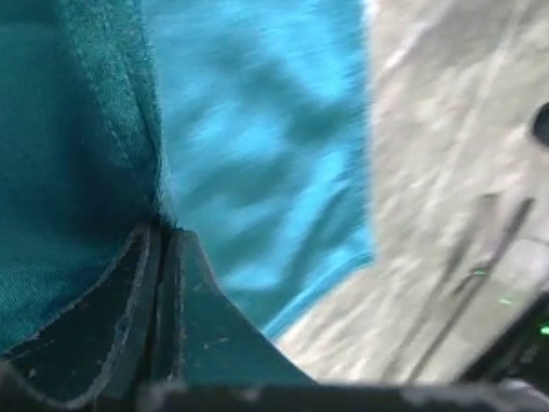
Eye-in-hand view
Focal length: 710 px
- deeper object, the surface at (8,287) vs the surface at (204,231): The surface at (204,231)
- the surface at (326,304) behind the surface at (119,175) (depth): 16 cm
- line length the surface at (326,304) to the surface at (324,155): 9 cm
